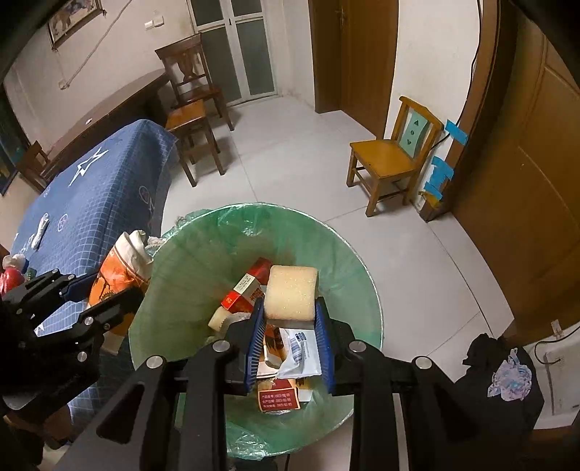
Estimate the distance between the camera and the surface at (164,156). I'd estimate 0.54 m.
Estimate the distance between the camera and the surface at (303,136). I'd estimate 1.54 m.
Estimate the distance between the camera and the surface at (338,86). I'd estimate 1.53 m.
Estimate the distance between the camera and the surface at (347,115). I'd estimate 1.69 m.
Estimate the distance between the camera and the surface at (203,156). I'd estimate 1.52 m.
